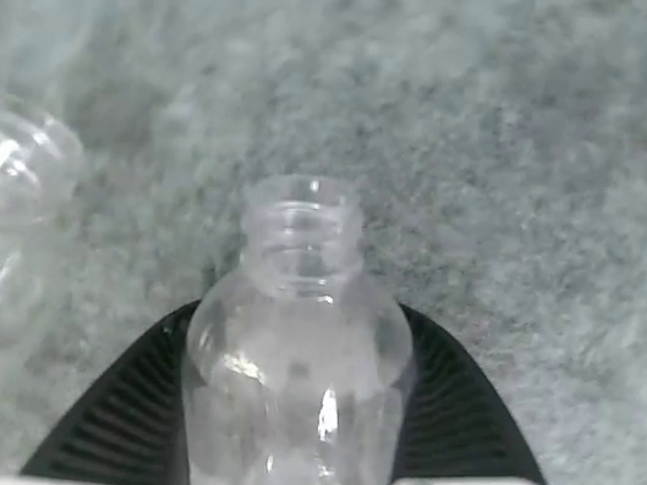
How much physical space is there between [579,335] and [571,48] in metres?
0.065

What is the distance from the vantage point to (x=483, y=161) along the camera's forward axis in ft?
0.374

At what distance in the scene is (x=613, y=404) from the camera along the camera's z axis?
139 millimetres

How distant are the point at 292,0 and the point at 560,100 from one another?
0.183 feet

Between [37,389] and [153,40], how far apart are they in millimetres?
86

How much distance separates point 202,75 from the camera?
105mm

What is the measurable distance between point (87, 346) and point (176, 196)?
43mm

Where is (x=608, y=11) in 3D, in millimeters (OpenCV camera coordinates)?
(53, -43, 103)

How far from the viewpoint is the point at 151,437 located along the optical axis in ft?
0.298

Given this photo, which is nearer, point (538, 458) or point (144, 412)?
point (144, 412)

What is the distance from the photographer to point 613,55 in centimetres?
10.6

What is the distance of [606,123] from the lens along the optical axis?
0.112 metres

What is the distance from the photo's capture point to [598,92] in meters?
0.109

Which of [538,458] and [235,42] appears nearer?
[235,42]

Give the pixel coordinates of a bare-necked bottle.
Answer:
(299, 352)

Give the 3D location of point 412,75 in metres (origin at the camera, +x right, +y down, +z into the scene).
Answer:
(0.017, -0.033, 0.107)

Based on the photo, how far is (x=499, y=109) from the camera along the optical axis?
4.33 inches
